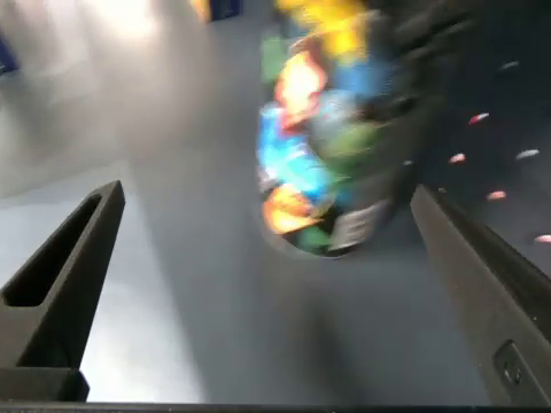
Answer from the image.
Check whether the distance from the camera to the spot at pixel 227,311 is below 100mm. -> nope
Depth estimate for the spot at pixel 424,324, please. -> 8.1in
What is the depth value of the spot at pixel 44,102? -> 12.6in
